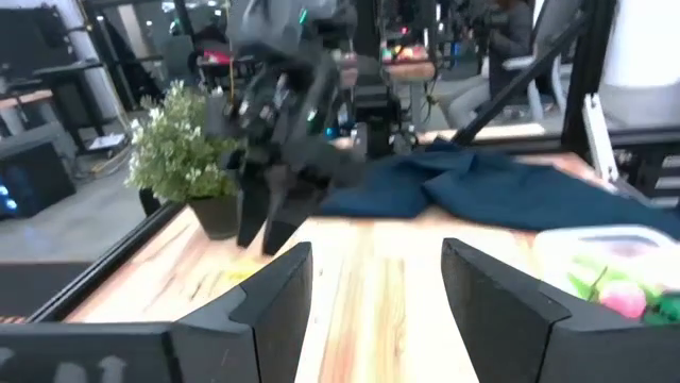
<question>How far away is the potted plant at (175, 169) from the hand's fingertips?</question>
<answer>Approximately 38.0 cm.</answer>
